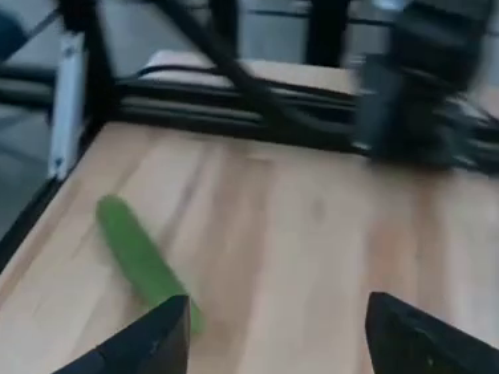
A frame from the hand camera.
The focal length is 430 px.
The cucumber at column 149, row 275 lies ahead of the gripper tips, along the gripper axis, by 22.6 cm.
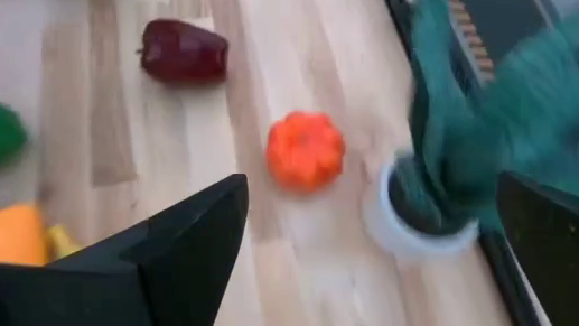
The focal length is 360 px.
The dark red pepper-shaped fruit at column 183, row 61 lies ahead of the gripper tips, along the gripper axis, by 25.7 cm.
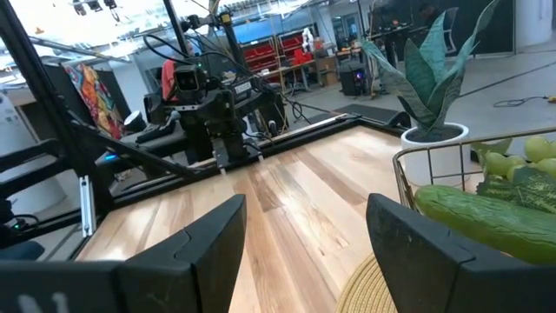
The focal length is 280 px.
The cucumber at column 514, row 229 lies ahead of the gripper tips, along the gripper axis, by 7.2 cm.
